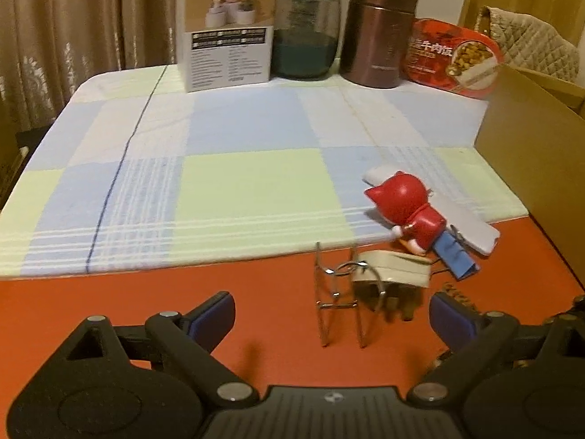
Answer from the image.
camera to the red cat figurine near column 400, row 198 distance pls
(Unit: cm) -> roughly 27.0 centimeters
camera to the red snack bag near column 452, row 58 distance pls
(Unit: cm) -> roughly 54.6 centimeters
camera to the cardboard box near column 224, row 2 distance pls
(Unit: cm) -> roughly 36.2 centimeters
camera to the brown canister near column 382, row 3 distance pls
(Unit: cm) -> roughly 43.8 centimeters
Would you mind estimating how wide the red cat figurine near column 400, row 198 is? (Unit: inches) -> roughly 1.5 inches
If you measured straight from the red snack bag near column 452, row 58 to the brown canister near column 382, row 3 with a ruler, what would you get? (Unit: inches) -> roughly 7.2 inches
